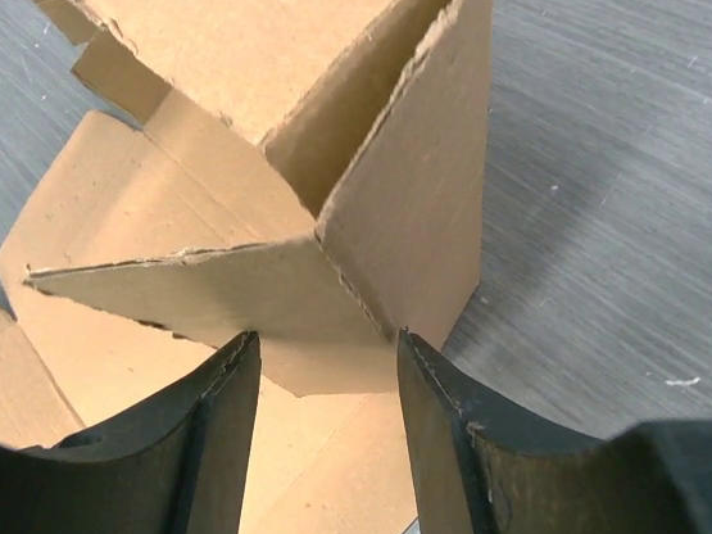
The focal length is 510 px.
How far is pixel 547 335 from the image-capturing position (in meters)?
0.238

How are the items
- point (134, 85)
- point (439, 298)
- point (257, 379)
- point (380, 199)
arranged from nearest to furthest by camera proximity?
point (380, 199) < point (257, 379) < point (439, 298) < point (134, 85)

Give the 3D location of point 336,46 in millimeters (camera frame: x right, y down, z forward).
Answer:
(-4, -39, 90)

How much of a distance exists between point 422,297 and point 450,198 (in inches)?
1.56

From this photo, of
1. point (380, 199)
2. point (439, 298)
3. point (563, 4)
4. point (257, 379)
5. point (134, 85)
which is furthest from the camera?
point (134, 85)

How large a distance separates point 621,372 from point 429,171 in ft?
0.529

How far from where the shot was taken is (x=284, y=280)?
109 mm

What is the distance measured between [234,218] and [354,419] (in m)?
0.143

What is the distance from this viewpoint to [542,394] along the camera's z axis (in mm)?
234

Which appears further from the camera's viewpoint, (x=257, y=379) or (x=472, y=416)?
(x=257, y=379)

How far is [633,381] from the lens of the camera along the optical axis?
0.222 metres

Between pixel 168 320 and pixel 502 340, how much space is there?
0.529 feet

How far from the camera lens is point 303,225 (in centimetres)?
29.6

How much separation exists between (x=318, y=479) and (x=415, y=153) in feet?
0.695

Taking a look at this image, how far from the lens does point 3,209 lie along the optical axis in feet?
1.342

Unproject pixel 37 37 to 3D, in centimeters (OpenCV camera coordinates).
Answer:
(-28.1, -20.2, 43.2)

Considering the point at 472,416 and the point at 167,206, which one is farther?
the point at 167,206

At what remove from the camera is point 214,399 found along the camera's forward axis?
0.092 m

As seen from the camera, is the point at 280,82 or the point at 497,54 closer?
the point at 280,82

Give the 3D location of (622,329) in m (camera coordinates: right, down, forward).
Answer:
(0.118, 0.028, 0.227)

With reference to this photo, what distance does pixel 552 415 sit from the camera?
23.1cm

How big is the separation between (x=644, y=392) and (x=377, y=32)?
0.201 metres

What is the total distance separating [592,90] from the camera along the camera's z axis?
0.823 ft
